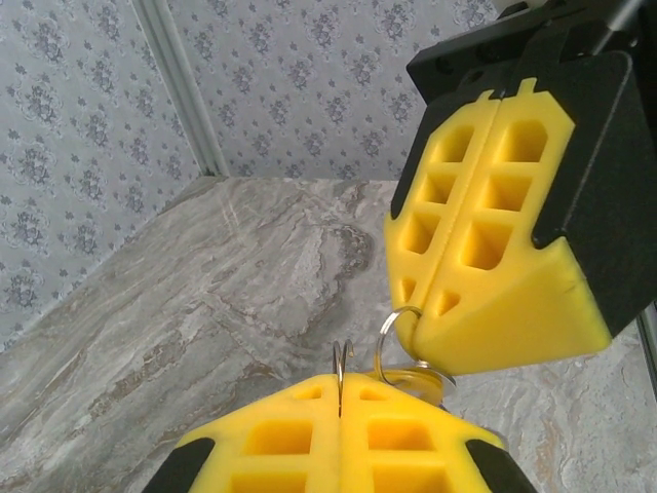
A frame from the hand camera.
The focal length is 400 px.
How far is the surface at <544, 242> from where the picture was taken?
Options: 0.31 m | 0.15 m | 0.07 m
0.07 m
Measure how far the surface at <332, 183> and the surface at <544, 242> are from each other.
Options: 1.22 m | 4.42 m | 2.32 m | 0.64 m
0.64 m
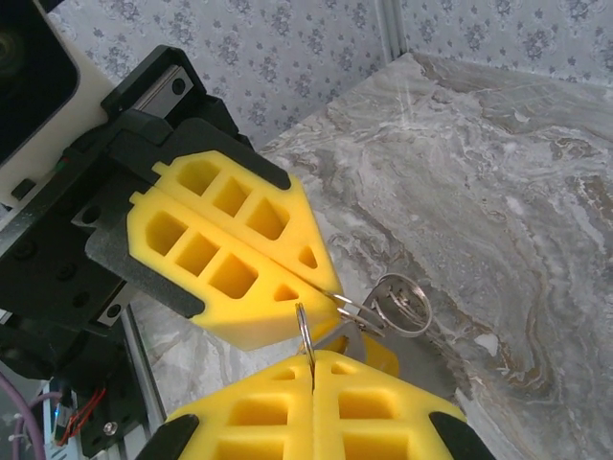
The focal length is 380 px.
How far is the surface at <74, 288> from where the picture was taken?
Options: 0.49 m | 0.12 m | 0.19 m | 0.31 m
0.12 m
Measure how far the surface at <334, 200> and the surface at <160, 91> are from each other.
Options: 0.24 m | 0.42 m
0.42 m
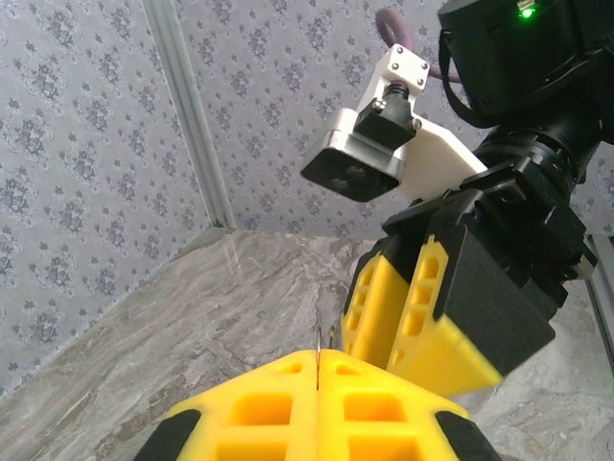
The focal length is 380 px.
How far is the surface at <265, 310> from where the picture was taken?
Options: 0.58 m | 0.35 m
0.58 m
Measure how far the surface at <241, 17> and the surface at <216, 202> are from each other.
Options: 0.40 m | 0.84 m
0.40 m
